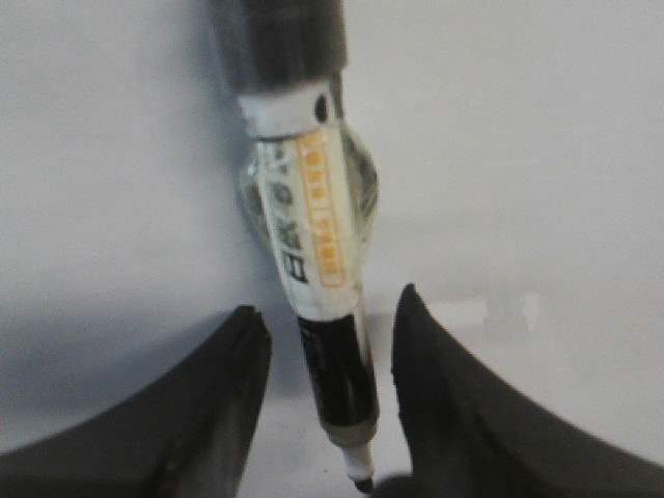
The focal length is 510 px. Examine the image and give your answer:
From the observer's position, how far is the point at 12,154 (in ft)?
0.374

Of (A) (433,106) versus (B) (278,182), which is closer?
(B) (278,182)

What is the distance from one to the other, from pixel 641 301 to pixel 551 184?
1.97 inches

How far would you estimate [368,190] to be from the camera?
4.75 inches

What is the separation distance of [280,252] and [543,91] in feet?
0.231

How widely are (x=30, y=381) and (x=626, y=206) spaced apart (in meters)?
0.164

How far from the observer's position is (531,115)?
4.68 inches

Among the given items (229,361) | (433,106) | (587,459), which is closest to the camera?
(587,459)

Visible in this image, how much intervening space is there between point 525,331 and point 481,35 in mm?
84

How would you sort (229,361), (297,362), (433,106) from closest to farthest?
(229,361), (433,106), (297,362)

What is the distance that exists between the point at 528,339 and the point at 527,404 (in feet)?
0.260

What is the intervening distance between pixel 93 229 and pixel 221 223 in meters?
0.030

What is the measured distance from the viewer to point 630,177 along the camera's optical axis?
128 millimetres

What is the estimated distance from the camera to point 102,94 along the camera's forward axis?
110 mm

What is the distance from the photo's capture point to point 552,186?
12.7cm

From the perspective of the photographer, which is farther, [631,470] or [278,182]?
[278,182]

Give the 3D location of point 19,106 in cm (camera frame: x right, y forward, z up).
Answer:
(-6.7, 11.0, 2.6)

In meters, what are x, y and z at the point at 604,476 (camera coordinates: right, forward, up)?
(0.032, 0.061, -0.030)

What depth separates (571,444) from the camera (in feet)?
0.216

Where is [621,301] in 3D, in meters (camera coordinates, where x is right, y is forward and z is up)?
(0.082, 0.145, -0.021)

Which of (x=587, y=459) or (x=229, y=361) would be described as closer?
(x=587, y=459)

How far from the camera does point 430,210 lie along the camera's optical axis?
0.128 m

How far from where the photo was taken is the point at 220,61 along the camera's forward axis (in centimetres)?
9.1
